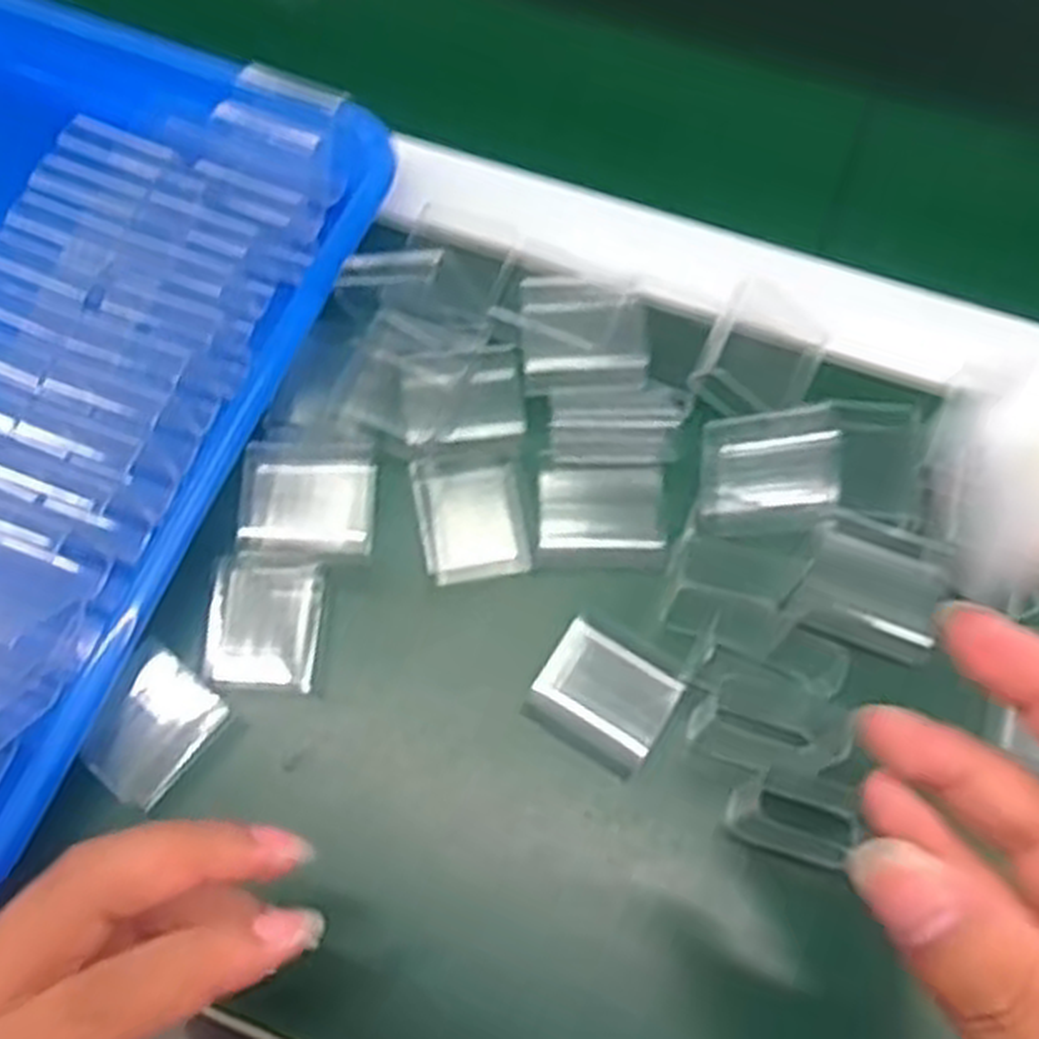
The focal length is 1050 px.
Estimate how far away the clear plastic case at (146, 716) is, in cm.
36.0
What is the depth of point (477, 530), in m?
0.375
